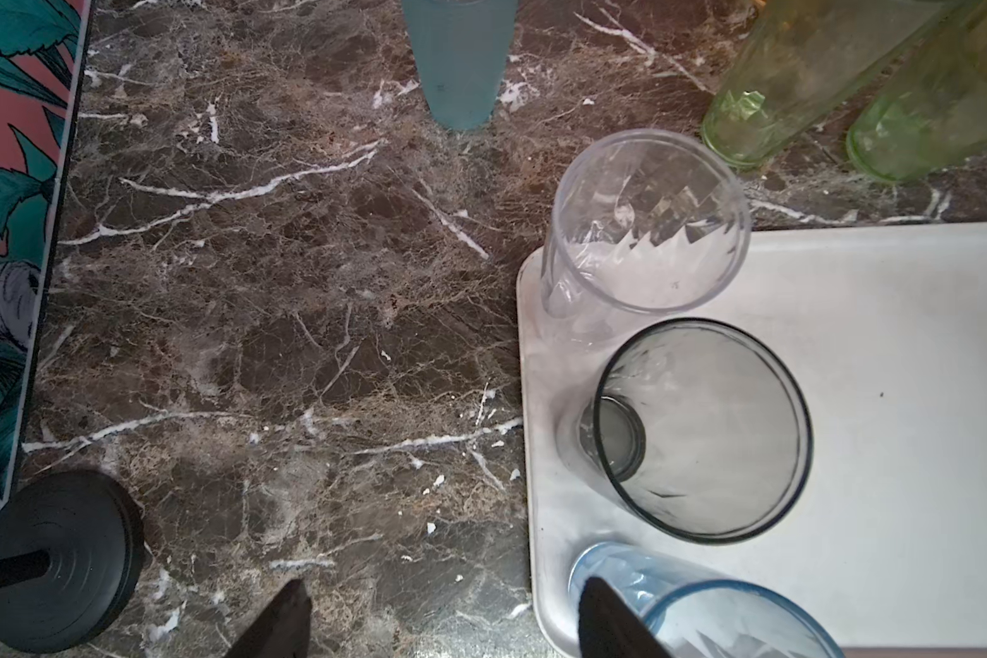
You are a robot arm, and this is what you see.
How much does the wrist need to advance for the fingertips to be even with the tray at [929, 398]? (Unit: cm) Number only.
18.8
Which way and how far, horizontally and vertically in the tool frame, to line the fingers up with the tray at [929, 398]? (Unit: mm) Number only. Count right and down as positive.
[337, 67]
